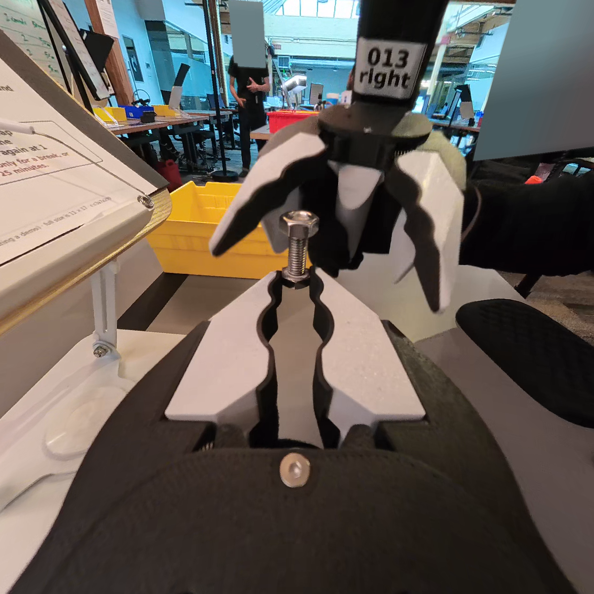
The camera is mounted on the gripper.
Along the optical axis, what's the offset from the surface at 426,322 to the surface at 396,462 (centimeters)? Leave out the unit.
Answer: -31.4
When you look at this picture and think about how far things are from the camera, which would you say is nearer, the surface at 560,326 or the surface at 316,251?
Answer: surface at 316,251
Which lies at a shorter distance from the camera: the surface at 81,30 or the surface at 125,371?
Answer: surface at 125,371
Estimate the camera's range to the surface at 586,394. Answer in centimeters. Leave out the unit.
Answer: 25.8
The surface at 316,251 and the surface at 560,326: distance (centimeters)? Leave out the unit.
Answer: 37.5
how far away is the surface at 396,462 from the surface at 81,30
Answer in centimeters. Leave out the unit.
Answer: 266.6
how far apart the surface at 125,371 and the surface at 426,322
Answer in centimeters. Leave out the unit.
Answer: 39.1
